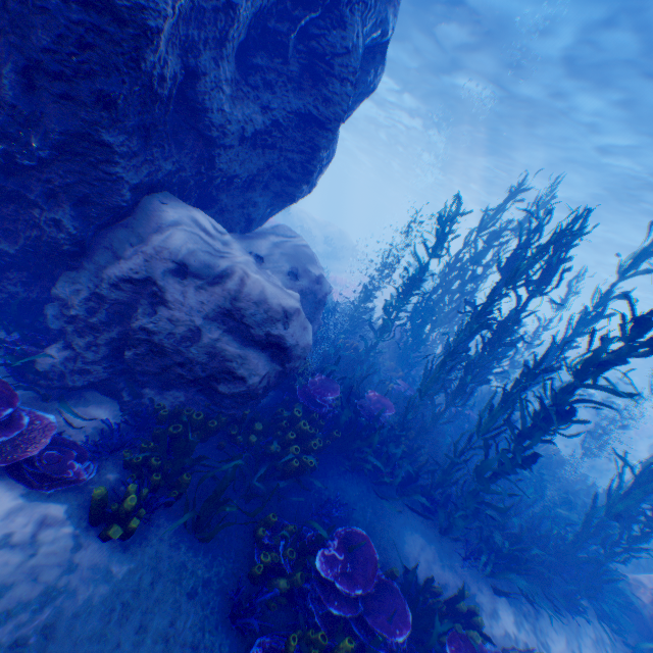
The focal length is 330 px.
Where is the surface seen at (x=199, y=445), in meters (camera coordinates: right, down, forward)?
(-2.16, 2.03, 5.56)

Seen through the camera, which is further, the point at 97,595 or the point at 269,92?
the point at 269,92

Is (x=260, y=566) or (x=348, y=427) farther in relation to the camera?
(x=348, y=427)

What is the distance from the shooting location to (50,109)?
3631mm

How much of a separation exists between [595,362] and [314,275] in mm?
5504

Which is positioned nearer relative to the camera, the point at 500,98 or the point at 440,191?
the point at 500,98

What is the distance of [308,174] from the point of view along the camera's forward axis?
7461mm

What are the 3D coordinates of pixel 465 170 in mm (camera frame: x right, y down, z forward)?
(12170, -13597, 28531)

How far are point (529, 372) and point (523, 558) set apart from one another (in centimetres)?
363

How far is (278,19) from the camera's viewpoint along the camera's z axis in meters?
5.20

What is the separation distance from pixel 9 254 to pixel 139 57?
345 cm

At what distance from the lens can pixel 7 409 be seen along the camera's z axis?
3.66 meters

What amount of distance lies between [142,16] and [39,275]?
3995 mm

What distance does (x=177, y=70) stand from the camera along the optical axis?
4.26 m

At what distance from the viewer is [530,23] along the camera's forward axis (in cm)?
1099

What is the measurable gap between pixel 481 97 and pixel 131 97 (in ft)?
61.3

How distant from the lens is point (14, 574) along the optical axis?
3.18 meters

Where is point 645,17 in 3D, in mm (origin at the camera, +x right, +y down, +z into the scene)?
(8606, -8331, 8812)

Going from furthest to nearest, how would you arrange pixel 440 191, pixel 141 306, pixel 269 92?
pixel 440 191 → pixel 269 92 → pixel 141 306

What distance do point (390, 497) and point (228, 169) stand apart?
281 inches

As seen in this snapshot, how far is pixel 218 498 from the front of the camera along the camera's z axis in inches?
198

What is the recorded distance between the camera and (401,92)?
2117 centimetres

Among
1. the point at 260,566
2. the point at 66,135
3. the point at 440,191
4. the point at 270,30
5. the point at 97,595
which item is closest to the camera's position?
the point at 97,595
